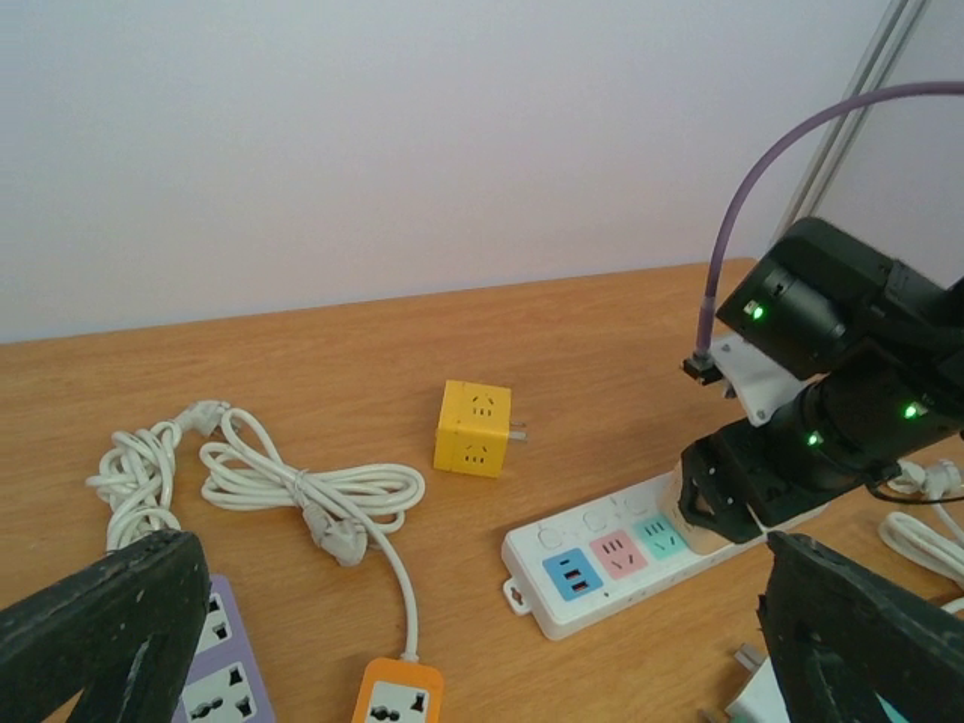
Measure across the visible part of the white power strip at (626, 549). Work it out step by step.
Actual size ≈ 8.1 cm
Opposite edges: (602, 497), (648, 595)
Size in the image = √((648 - 602)² + (595 - 497)²) = 108 px
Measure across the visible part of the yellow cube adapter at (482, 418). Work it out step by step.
Actual size ≈ 7.6 cm
Opposite edges: (475, 473), (487, 385)
Size in the image = √((487 - 475)² + (473 - 385)²) = 89 px
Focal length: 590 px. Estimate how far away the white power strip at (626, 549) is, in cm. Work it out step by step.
Distance from the camera = focal length × actual size / size in the image = 590 × 8.1 / 108 = 44.2 cm
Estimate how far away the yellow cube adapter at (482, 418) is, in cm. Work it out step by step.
Distance from the camera = focal length × actual size / size in the image = 590 × 7.6 / 89 = 50.4 cm
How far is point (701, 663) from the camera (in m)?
0.414
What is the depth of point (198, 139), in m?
0.519
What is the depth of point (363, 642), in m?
0.396
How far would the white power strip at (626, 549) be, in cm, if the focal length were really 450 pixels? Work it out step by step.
Distance from the camera = focal length × actual size / size in the image = 450 × 8.1 / 108 = 33.8 cm
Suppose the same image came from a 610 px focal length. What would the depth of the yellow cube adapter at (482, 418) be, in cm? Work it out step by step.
Distance from the camera = focal length × actual size / size in the image = 610 × 7.6 / 89 = 52.1 cm
